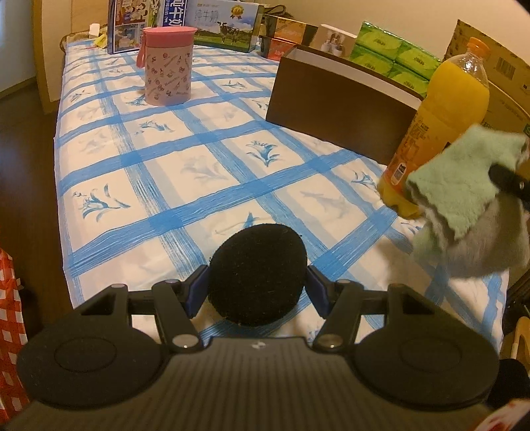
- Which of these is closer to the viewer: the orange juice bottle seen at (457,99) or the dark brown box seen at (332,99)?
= orange juice bottle
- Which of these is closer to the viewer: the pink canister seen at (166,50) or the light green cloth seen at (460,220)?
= light green cloth
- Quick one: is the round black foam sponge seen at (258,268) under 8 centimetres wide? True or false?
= true
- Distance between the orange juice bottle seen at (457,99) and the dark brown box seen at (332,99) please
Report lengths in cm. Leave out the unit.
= 19.4
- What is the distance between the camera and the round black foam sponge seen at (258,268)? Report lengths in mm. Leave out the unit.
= 138
